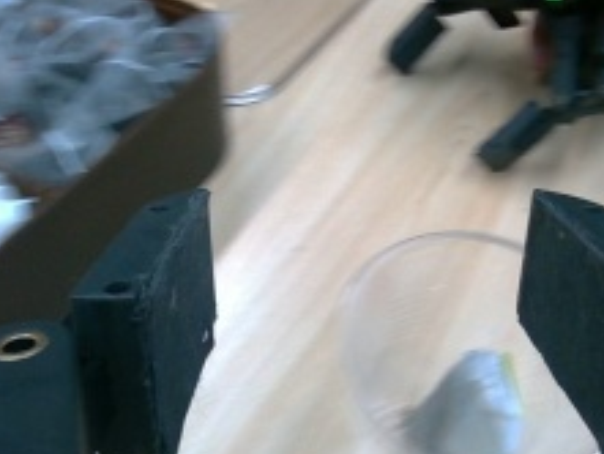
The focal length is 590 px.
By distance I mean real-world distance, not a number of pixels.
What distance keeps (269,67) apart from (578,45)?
0.583ft

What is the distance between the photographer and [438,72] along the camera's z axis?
1.236 feet

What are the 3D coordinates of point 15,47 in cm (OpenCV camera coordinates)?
(-13.1, -8.2, 27.8)

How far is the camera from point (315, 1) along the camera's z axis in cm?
43.0

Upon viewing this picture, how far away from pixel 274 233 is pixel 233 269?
0.03 m

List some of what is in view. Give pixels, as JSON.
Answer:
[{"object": "cup", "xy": [378, 321]}, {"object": "small grey-white packet", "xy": [465, 408]}]

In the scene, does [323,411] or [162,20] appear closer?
[323,411]

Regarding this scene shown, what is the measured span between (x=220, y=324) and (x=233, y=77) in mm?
175

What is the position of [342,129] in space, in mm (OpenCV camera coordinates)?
(24, -54, 335)

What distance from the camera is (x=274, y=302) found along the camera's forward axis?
25.6cm

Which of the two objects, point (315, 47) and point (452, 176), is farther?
point (315, 47)

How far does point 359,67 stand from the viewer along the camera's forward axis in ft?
1.24

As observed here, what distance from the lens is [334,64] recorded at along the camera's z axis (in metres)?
0.38

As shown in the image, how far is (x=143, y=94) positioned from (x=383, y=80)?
0.558ft

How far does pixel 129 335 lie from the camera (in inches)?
3.02

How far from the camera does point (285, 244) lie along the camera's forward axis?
0.910 ft

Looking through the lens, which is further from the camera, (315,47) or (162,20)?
(315,47)

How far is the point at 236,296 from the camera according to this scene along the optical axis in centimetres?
25.7
